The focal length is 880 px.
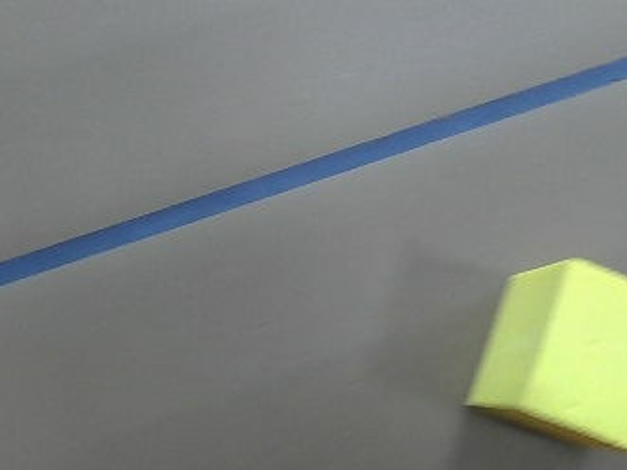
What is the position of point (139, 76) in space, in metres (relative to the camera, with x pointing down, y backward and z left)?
(-0.071, -0.400, 0.078)

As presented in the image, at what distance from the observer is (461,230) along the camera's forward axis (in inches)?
16.21

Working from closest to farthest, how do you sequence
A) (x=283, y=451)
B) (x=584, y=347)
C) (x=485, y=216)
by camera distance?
(x=584, y=347)
(x=283, y=451)
(x=485, y=216)

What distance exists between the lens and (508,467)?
0.395 metres

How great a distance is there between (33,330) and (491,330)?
20.5 centimetres

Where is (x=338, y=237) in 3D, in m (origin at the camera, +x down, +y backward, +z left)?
(0.001, -0.402, -0.011)

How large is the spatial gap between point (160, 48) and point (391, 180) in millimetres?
120

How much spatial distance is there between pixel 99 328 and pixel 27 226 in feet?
0.179

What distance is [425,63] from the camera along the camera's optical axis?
422 mm

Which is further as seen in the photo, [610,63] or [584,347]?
[610,63]

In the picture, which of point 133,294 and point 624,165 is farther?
point 624,165

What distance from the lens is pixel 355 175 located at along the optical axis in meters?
0.409

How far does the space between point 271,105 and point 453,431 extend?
16.9 centimetres

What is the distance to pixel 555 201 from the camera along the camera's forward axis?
1.381 ft

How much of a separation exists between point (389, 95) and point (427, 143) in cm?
2.8

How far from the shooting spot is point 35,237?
0.380 meters

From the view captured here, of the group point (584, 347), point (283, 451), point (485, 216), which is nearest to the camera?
point (584, 347)

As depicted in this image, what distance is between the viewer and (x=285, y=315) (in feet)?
1.286

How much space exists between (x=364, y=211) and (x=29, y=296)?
0.154 m

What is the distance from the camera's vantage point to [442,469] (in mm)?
391

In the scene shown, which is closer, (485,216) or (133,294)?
(133,294)

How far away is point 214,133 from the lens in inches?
15.78

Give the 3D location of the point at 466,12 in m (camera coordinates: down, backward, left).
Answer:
(-0.103, -0.430, -0.071)
